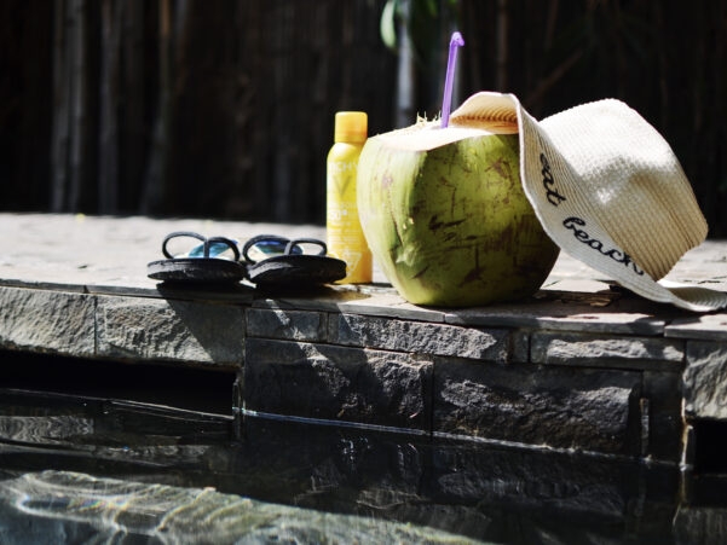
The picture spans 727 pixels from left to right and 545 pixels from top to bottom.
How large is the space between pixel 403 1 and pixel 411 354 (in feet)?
10.5

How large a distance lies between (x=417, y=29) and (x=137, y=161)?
251 cm

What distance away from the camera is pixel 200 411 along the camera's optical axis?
2703mm

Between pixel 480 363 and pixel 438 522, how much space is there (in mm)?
519

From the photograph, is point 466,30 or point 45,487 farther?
point 466,30

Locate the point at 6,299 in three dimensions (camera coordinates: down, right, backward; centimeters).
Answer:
(8, -105, -282)

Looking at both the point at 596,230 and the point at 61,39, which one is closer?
the point at 596,230

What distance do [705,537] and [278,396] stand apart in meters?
1.15

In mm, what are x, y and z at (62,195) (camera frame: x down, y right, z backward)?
(-545, -2119, -6702)

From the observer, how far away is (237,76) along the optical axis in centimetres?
643

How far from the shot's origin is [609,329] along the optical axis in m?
2.14

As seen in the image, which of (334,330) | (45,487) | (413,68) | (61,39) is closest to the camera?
(45,487)

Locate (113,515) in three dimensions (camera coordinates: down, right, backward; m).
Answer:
(0.48, -0.49, -1.88)

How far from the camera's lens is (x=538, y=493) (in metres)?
2.02

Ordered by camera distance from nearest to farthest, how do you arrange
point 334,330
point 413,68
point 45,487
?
point 45,487 → point 334,330 → point 413,68

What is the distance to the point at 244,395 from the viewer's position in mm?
2590

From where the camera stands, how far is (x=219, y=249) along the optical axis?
2834 mm

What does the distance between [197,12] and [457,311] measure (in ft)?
15.4

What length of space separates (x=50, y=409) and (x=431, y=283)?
3.92 feet

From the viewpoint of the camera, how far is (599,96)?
540 cm

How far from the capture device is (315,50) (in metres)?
6.01

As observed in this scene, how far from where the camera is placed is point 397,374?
2363 mm

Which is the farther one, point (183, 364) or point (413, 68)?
point (413, 68)
